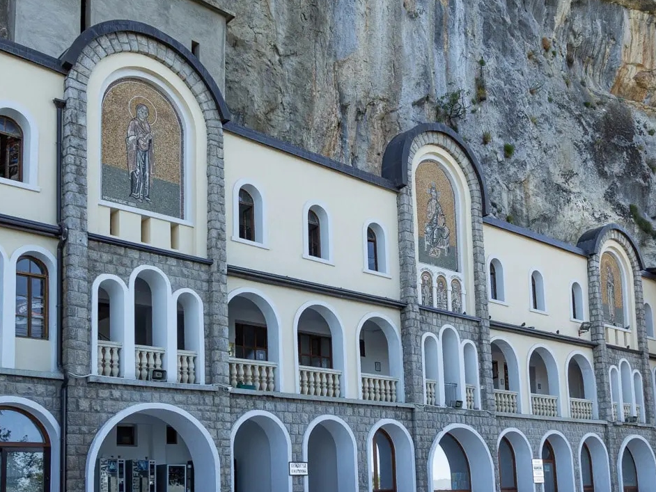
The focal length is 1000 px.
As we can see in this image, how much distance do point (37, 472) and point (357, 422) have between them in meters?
9.16

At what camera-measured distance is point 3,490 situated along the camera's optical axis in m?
18.6

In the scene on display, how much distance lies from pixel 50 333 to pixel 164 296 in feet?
9.42

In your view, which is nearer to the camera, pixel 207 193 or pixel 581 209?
pixel 207 193

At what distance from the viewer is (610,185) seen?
48152 millimetres

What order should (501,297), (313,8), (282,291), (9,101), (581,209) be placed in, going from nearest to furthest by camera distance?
1. (9,101)
2. (282,291)
3. (501,297)
4. (313,8)
5. (581,209)

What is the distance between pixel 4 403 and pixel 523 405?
17967 mm

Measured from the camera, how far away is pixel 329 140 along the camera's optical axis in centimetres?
3813

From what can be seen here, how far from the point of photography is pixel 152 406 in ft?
68.6

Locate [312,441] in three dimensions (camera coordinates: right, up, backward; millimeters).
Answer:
(-430, -5374, -27301)

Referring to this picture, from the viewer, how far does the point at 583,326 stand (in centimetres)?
3486

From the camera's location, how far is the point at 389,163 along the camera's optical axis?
29152 millimetres

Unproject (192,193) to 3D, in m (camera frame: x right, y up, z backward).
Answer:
(-3.13, 1.22, -23.18)

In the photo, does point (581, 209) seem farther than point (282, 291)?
Yes

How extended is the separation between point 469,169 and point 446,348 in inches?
227

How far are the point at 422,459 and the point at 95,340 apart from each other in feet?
35.1

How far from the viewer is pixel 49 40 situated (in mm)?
26681

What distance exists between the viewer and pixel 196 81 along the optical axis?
77.8ft

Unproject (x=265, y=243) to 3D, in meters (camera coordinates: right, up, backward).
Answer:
(-1.54, 0.07, -24.73)

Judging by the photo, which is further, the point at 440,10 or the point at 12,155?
the point at 440,10

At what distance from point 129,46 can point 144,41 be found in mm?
438

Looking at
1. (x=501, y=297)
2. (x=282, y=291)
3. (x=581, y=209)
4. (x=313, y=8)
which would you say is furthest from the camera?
(x=581, y=209)

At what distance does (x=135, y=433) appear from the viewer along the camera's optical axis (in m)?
23.6
